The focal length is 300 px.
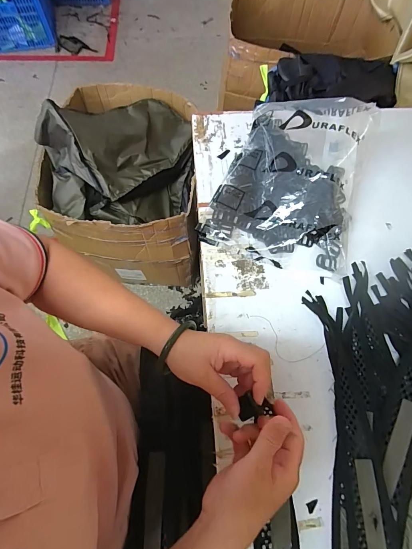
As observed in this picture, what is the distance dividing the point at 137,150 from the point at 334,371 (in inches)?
31.92

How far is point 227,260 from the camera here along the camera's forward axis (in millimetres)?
537

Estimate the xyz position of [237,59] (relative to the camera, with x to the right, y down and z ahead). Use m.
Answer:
(0.119, -0.811, 1.099)

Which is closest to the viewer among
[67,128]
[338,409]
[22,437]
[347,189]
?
[22,437]

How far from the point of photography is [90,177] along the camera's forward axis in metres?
0.851

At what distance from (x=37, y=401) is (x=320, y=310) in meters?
0.406

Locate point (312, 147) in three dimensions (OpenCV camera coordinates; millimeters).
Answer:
(228, -273, 625)

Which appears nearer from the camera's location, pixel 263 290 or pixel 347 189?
pixel 263 290

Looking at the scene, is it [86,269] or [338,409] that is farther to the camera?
[338,409]

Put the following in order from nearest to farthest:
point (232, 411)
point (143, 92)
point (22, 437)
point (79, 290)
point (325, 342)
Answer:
point (22, 437) → point (232, 411) → point (79, 290) → point (325, 342) → point (143, 92)

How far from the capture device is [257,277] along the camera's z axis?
52.4cm

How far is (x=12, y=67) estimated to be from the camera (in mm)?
1766

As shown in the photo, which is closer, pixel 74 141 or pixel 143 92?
pixel 74 141

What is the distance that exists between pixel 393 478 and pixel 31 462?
41.7cm

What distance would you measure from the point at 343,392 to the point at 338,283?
17.8 centimetres

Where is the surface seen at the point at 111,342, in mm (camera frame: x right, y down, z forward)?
(-164, 116, 531)

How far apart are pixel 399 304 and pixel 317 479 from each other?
294 millimetres

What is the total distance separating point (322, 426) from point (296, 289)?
20.9 cm

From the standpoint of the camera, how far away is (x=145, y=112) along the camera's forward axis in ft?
3.450

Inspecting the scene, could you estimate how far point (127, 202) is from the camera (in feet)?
3.096

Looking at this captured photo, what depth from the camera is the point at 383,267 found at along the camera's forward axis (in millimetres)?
520

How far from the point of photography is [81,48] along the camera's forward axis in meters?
1.845

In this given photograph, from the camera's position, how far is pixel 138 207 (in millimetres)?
968
